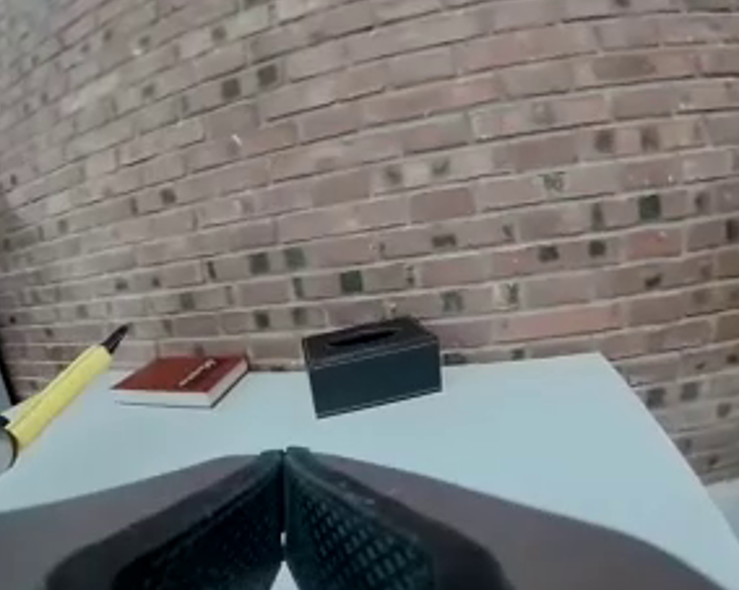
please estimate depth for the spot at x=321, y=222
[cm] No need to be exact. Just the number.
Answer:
69
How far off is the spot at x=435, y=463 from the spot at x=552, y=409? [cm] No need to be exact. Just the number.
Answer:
19
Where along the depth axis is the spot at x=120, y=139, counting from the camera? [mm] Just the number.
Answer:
708
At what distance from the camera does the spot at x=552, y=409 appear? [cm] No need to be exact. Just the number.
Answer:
52
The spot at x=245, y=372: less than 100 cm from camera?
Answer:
Yes
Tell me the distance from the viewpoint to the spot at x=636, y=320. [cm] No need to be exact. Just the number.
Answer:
65
